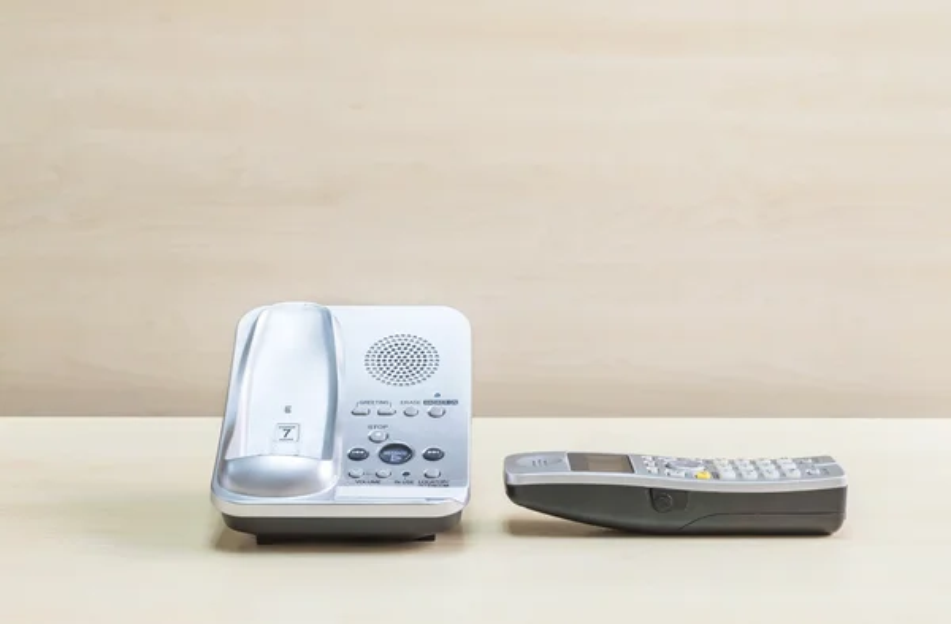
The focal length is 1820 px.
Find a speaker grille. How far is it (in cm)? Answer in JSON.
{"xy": [401, 360], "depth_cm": 90.2}
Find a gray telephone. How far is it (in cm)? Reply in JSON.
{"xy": [347, 423], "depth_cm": 87.3}
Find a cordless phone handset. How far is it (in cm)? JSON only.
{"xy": [682, 493], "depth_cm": 85.1}
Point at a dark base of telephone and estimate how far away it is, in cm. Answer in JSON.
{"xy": [343, 528], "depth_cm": 83.7}
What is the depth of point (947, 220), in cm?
108.0
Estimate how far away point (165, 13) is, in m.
1.04
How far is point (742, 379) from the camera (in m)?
1.10
